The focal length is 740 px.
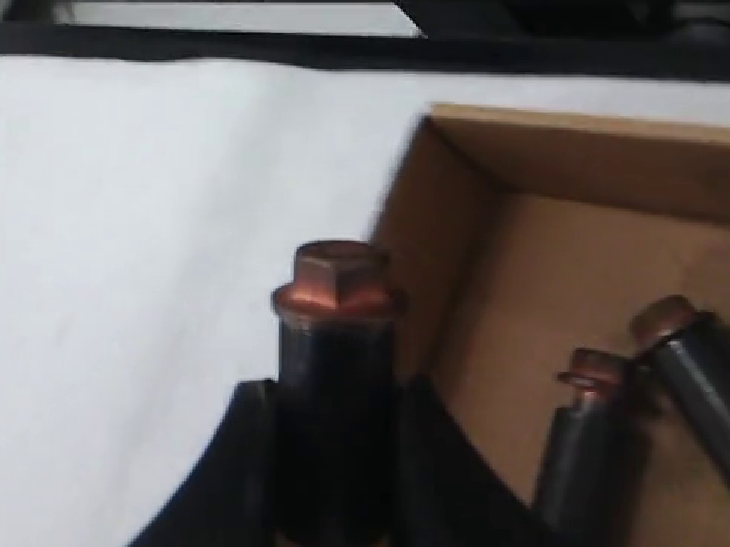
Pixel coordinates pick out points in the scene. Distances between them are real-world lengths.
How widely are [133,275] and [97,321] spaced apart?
0.023 metres

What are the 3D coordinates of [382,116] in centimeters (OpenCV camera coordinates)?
(0.6, -4.9, 22.9)

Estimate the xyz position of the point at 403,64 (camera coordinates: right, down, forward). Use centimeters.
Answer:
(1.2, -6.6, 23.0)

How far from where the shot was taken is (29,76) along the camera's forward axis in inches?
13.96

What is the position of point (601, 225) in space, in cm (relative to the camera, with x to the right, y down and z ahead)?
(5.7, -1.2, 18.2)

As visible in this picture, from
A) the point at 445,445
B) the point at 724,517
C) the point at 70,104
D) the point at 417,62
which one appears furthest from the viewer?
the point at 70,104

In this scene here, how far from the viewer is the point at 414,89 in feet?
0.737

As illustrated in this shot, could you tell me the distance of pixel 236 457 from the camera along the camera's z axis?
9.3 cm

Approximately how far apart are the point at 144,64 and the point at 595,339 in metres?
0.220

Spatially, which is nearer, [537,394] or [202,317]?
[537,394]

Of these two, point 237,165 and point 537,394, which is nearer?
point 537,394

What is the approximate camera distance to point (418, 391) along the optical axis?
11.3 centimetres

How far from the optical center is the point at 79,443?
262mm

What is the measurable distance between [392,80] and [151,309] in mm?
116

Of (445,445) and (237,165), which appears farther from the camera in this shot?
(237,165)

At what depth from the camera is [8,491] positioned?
0.275m

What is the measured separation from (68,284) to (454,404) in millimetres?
175

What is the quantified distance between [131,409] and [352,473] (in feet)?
0.547

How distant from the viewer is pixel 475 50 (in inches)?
8.50

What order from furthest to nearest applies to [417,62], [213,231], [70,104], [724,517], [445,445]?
[70,104]
[213,231]
[417,62]
[724,517]
[445,445]

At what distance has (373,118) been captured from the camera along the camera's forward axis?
0.231 m

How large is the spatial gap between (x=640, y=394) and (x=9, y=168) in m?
0.296

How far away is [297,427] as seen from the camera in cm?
10.5
